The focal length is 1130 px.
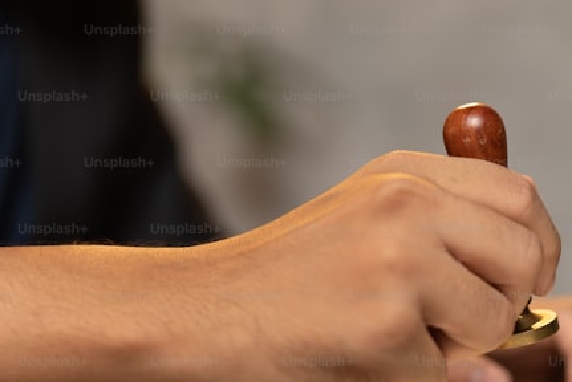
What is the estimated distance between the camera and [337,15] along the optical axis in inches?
120

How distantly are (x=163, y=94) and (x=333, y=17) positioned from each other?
0.51 meters

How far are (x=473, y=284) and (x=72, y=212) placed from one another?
1075 mm

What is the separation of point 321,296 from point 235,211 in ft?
8.39

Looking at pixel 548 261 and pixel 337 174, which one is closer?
pixel 548 261

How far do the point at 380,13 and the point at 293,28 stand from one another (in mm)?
244

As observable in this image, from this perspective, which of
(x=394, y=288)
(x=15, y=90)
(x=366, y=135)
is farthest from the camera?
(x=366, y=135)

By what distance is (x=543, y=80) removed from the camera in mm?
2876

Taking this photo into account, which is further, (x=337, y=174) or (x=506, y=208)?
(x=337, y=174)

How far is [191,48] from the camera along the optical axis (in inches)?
119

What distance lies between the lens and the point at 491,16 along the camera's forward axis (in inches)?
115

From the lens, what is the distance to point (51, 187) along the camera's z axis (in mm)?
1562

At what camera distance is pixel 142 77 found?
174cm

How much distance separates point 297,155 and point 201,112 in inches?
11.6

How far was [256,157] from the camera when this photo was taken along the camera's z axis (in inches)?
122

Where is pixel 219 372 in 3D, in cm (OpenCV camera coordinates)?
(-3, 8, 54)

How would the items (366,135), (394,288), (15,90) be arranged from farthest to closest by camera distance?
(366,135)
(15,90)
(394,288)

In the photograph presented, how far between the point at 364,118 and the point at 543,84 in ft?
1.61

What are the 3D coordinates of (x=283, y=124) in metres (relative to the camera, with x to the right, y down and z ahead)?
(-0.01, -0.18, 3.04)

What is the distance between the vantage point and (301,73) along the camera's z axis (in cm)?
304

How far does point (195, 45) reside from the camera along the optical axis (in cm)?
306

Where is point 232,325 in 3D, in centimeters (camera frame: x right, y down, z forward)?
(-2, 6, 53)

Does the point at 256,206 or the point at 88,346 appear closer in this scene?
the point at 88,346
